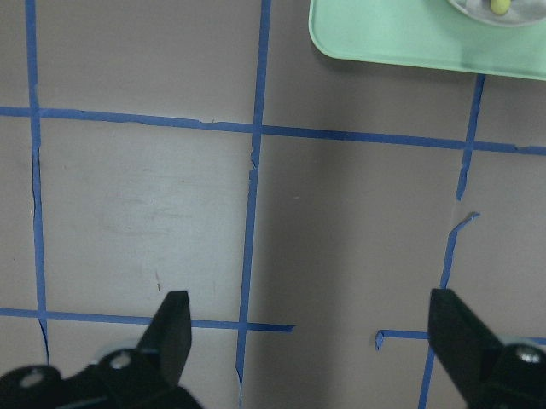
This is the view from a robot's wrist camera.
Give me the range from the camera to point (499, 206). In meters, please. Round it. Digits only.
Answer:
0.47
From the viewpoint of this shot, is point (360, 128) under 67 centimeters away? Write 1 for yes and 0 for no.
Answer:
1
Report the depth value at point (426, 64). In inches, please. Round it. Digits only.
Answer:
17
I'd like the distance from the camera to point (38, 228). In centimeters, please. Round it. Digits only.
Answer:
46
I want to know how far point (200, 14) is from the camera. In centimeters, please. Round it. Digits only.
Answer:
41
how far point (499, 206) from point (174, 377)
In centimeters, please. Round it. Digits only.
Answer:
45
